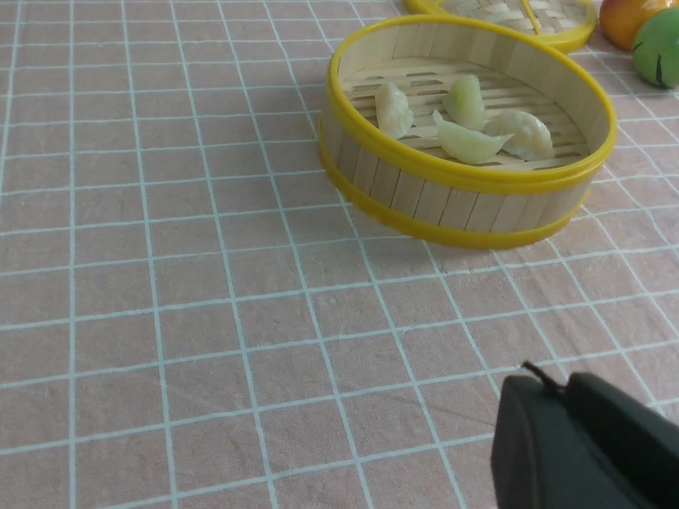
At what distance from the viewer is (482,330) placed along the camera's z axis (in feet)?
1.439

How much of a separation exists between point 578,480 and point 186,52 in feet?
2.031

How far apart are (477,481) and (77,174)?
35.5 cm

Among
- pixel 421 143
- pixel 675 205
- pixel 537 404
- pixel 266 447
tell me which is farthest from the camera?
pixel 675 205

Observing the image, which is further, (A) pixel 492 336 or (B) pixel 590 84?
(B) pixel 590 84

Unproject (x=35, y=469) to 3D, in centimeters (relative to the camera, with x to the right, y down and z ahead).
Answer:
(-15.7, 11.1, 32.1)

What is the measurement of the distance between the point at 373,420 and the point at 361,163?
187 mm

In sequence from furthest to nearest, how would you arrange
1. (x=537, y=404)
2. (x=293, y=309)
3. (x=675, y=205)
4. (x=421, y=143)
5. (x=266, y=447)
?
(x=675, y=205), (x=421, y=143), (x=293, y=309), (x=266, y=447), (x=537, y=404)

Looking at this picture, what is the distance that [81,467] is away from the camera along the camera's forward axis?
12.84 inches

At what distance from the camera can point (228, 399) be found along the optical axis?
368 mm

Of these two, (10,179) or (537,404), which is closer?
(537,404)

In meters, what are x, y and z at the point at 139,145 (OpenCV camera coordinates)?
(-0.163, -0.089, 0.516)

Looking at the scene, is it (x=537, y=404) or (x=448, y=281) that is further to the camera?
(x=448, y=281)

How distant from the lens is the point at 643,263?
1.696 ft

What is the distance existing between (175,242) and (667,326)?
356mm

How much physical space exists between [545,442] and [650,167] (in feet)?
1.957

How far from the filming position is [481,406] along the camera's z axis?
39.6cm

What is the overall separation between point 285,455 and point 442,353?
127mm

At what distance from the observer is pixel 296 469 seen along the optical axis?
0.346 meters

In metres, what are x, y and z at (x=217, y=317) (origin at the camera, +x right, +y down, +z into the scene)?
(-0.079, 0.040, 0.408)

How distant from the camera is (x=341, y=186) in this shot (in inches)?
19.72

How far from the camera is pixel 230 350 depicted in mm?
391

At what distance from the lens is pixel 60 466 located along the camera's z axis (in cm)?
32.4
